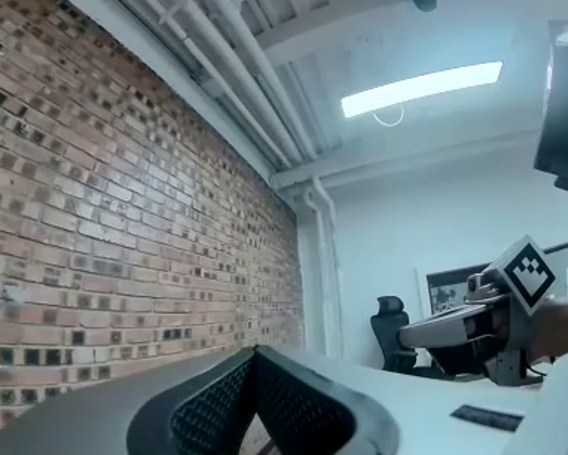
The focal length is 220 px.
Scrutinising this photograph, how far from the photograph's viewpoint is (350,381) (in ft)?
0.23

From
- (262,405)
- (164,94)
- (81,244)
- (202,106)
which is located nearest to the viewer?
(262,405)

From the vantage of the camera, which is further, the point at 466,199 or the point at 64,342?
the point at 466,199

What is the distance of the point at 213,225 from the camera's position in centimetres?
128.7

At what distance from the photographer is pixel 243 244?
1576 mm

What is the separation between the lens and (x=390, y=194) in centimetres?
255.1

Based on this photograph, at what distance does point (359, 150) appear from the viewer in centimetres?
217.5

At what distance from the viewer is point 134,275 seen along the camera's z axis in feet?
2.43

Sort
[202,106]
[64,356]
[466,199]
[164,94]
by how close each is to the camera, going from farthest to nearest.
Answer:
1. [466,199]
2. [202,106]
3. [164,94]
4. [64,356]

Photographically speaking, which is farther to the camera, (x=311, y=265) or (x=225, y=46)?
(x=311, y=265)

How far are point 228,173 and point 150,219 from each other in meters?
0.80

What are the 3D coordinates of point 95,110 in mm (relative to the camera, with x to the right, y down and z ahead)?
(-737, -478, 658)

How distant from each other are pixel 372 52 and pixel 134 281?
2237 mm

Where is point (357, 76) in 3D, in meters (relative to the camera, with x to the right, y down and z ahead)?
(0.674, -1.326, 1.756)

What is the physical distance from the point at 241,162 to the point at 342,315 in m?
1.77

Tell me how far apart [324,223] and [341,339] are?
4.233 feet

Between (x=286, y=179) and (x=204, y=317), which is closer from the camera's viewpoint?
(x=204, y=317)

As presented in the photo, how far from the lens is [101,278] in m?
0.61

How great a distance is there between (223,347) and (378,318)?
4.875 ft

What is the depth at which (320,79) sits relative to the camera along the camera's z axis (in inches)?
70.51

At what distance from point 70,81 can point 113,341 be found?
1002 mm

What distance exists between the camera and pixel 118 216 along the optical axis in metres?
0.72

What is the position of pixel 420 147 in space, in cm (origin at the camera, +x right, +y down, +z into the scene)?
(132.2, -76.2, 197.6)
